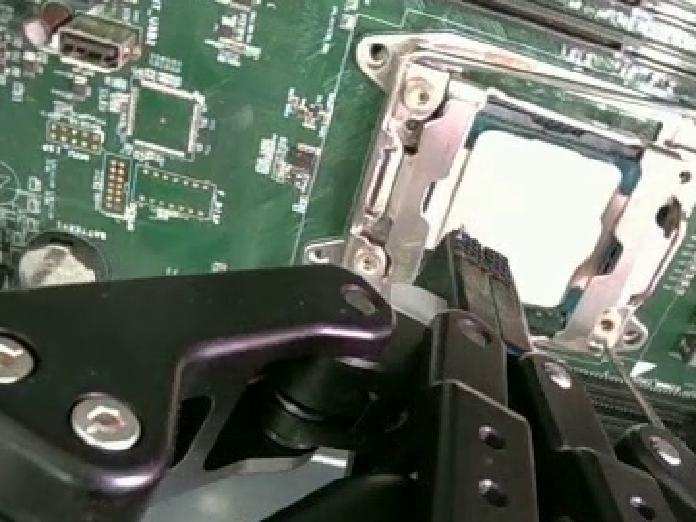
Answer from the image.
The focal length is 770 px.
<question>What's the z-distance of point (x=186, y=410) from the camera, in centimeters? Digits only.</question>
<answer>9.9</answer>
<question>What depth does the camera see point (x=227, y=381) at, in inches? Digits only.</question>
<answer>3.8</answer>
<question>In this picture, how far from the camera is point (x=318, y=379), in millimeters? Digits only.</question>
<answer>108</answer>
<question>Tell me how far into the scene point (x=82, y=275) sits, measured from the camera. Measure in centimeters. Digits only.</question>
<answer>20.9</answer>
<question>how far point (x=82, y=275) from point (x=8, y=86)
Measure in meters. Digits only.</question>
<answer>0.050</answer>
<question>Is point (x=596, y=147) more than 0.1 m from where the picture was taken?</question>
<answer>yes</answer>
